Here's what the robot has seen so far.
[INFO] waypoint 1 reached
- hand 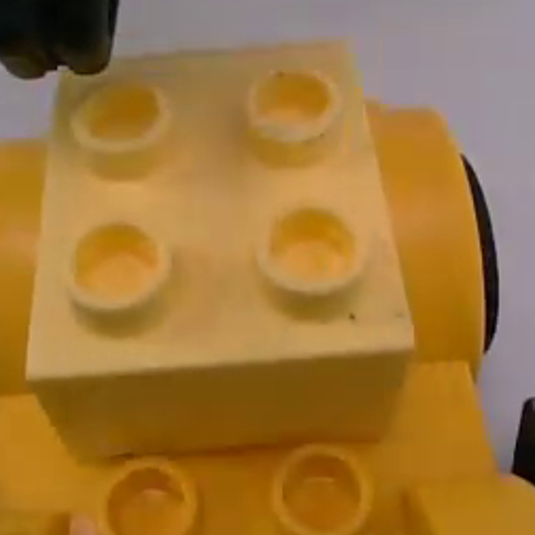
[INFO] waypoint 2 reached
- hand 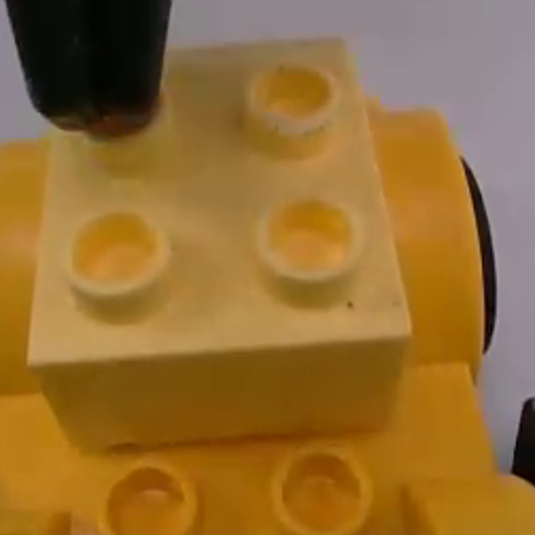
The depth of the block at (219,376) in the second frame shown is seventy-five millimetres.
